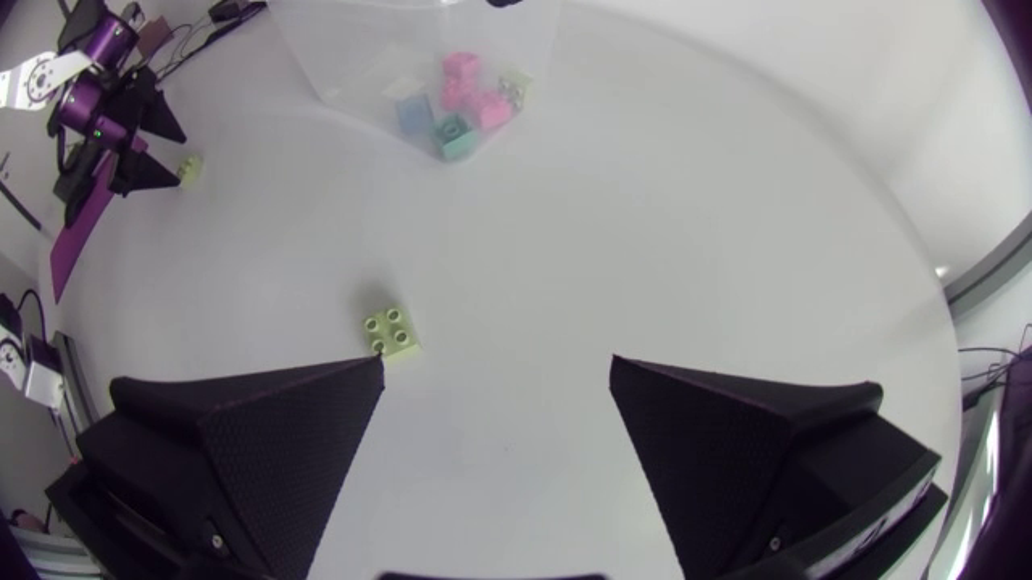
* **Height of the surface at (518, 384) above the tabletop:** 0.0 cm.
